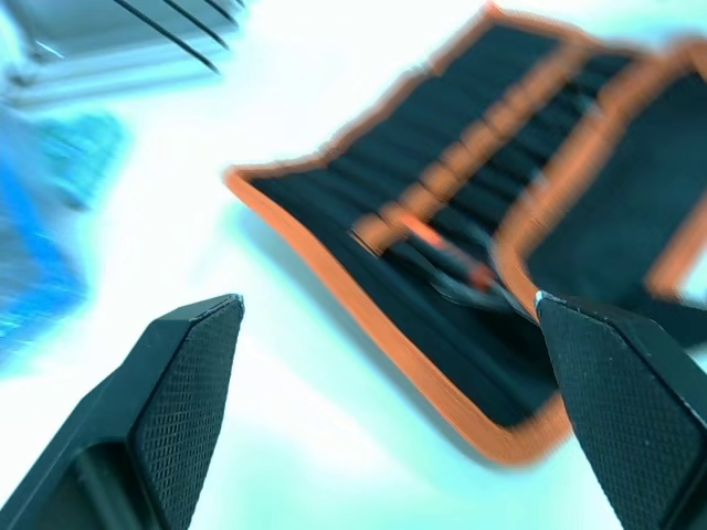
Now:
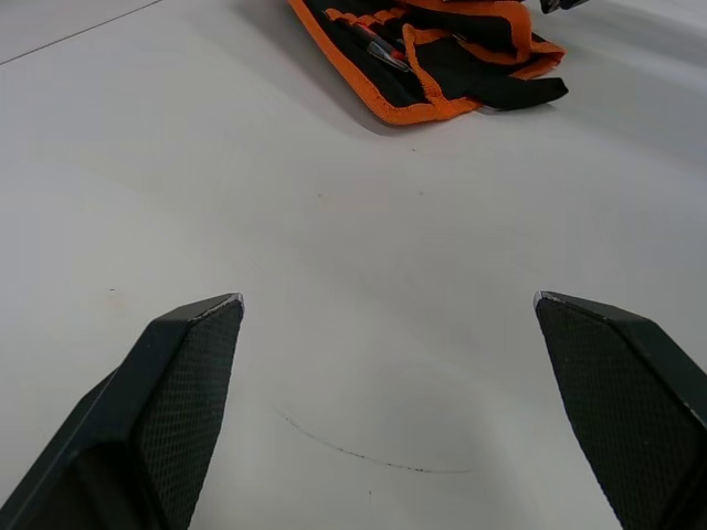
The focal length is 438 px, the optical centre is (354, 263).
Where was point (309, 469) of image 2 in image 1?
out of view
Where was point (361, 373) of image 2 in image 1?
out of view
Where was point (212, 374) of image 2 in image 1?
on the gripper
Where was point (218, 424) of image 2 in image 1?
on the gripper
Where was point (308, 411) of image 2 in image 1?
out of view
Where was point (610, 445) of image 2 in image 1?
on the gripper
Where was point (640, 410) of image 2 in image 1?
on the gripper
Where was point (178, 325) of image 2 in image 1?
on the gripper
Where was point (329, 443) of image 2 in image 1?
out of view
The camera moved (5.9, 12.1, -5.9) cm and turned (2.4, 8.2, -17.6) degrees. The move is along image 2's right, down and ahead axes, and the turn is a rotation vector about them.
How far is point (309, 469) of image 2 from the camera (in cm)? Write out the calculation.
Same point in image 1: out of view, so can't triangulate
Estimated depth ≈ 11.7 cm
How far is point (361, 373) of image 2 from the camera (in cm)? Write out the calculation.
Same point in image 1: out of view, so can't triangulate
Estimated depth ≈ 13.6 cm
